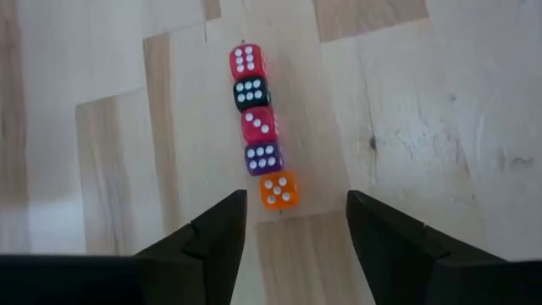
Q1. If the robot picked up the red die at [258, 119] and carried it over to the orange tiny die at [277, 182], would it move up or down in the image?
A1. Down.

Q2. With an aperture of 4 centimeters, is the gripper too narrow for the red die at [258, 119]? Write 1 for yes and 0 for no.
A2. 0

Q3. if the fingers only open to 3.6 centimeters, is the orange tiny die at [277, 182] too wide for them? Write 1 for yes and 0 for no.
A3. 0

